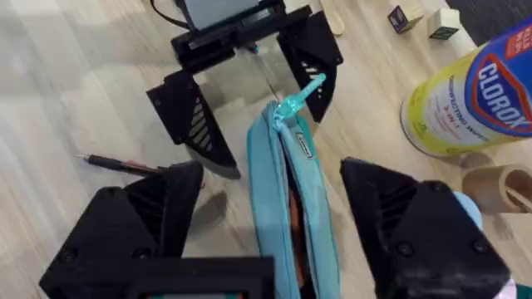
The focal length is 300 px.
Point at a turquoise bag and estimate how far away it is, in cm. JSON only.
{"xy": [286, 195], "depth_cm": 28.0}
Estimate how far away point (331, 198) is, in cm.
38.2
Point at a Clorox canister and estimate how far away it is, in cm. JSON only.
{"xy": [474, 91], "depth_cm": 29.4}
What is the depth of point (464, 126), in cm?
32.1
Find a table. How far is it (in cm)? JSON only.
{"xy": [67, 75], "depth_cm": 36.3}
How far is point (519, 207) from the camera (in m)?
0.36
